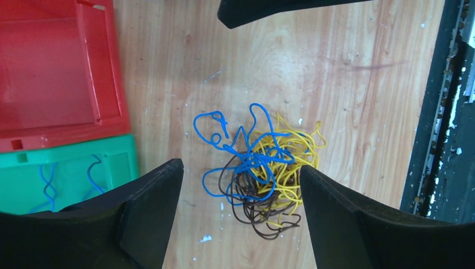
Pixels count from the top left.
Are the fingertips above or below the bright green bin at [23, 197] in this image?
The fingertips appear above the bright green bin at [23, 197] in the image.
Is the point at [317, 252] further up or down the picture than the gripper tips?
The point at [317, 252] is further down in the picture.
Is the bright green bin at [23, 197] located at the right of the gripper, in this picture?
no
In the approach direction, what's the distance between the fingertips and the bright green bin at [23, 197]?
The bright green bin at [23, 197] is 2.3 centimetres ahead.
